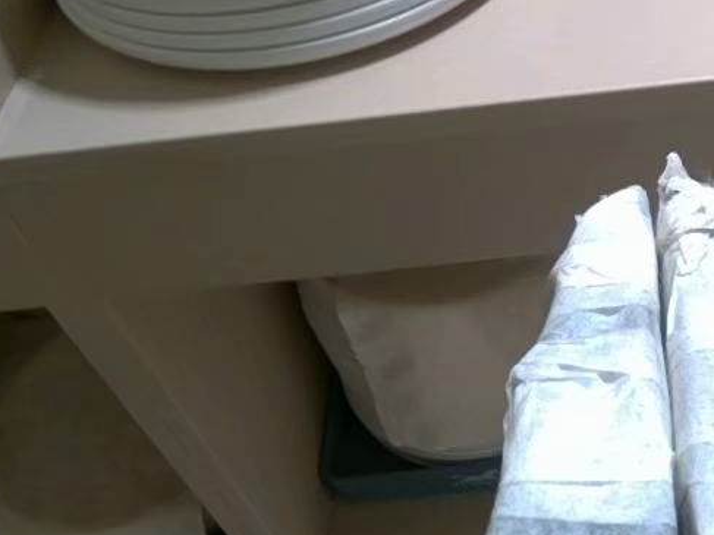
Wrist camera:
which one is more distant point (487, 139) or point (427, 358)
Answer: point (427, 358)
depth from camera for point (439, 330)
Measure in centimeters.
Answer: roughly 67.2 cm
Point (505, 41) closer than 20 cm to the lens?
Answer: no
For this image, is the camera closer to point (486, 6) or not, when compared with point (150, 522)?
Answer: yes
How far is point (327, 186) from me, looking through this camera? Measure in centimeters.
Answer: roughly 42.7 cm
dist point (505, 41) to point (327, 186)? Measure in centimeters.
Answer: roughly 10.1 cm
